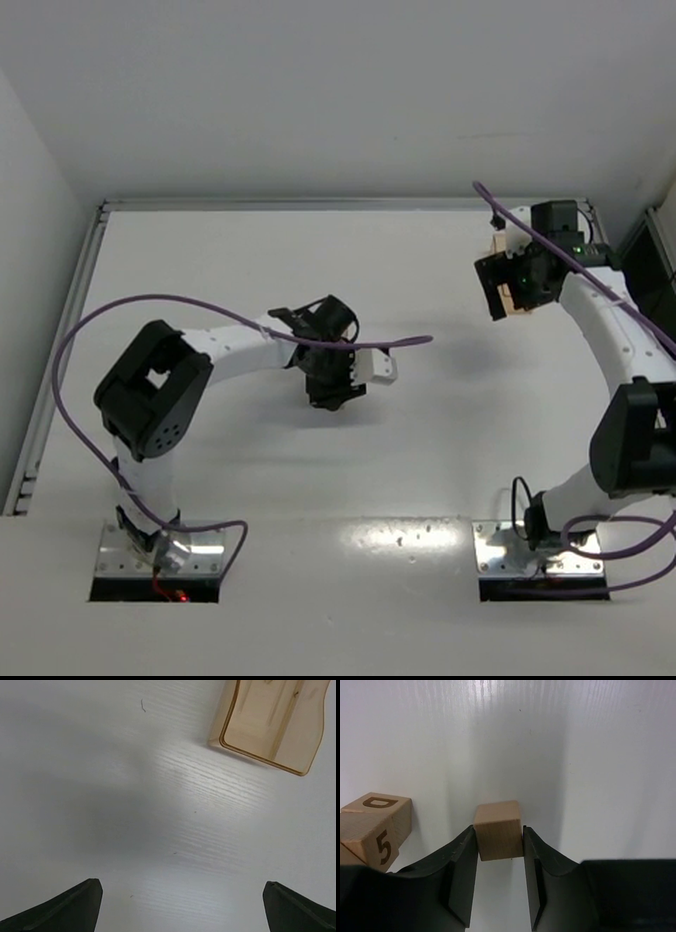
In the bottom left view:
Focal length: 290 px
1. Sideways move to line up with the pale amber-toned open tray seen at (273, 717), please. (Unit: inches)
right 3.6
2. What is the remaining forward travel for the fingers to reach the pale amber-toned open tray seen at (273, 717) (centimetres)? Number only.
19.8
